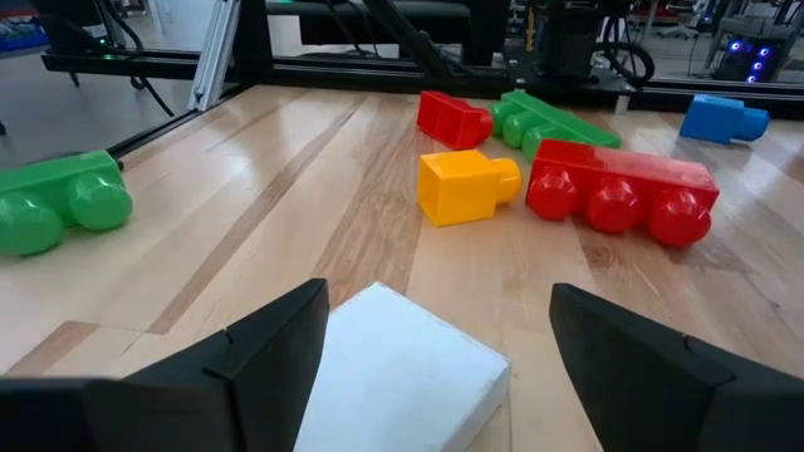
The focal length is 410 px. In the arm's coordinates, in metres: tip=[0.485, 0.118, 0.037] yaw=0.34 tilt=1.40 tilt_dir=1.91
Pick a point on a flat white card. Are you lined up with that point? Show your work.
Flat white card: at (392, 376)
Spot straight below the gripper: (437, 375)
Offset right in the picture ≈ -0.014 m
Offset up in the picture ≈ 0.000 m
Picture right, in the arm's axes = (cos(yaw), sin(yaw)) = (cos(0.34), sin(0.34)) = (0.943, 0.333)
Picture up, in the arm's axes = (-sin(yaw), cos(yaw)) = (-0.333, 0.943)
Move = offset right · picture right + offset up · picture up = -0.014 · (0.943, 0.333) + 0.000 · (-0.333, 0.943) = (-0.013, -0.005) m
New position = tip + move = (0.485, 0.118) + (-0.013, -0.005) = (0.472, 0.113) m
Length of the move = √((-0.013)² + (-0.005)²) = 0.014 m
Lined up (within 0.02 m)? 0.014 < 0.02, so yes
